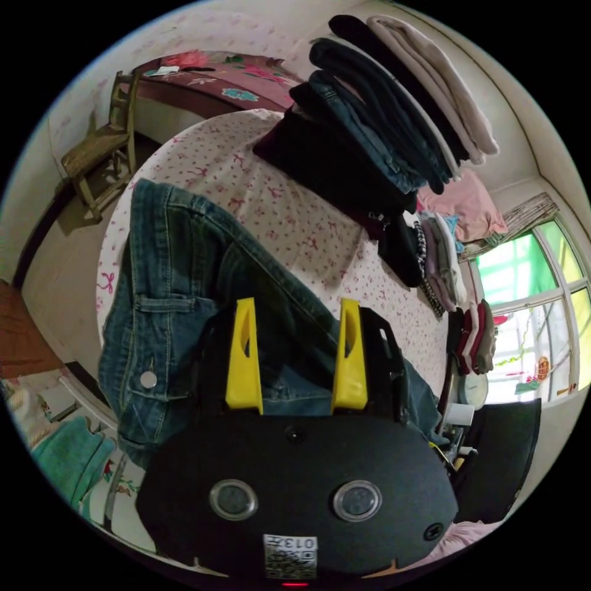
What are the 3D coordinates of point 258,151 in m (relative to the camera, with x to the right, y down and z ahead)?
(-0.079, -0.296, 0.264)

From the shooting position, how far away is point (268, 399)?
0.620ft

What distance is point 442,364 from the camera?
62.4 centimetres

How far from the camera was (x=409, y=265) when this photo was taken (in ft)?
1.358

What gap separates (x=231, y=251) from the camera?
145 mm

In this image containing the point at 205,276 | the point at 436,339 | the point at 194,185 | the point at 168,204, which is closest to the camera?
the point at 168,204

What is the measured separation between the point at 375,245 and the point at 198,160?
0.445m

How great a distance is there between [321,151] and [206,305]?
0.325 m

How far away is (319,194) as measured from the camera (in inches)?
13.39

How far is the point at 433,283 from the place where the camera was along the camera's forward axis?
52.5 cm

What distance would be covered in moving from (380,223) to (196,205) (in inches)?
16.36

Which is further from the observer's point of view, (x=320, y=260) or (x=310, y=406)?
(x=320, y=260)

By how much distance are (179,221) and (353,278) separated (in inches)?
12.34

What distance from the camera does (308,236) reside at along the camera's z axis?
0.992 feet

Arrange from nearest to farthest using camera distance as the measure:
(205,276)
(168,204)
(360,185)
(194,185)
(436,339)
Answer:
1. (168,204)
2. (205,276)
3. (194,185)
4. (360,185)
5. (436,339)

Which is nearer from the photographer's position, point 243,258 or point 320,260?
point 243,258

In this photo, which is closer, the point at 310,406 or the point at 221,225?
the point at 221,225

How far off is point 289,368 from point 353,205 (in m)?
0.362

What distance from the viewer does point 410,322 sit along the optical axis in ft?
1.523

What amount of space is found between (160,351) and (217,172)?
0.928 feet

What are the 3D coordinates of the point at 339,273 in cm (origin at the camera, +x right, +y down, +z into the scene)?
(8.0, -5.3, 32.6)

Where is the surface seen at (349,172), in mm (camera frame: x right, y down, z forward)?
(104, -254, 282)

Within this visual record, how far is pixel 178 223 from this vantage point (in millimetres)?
123
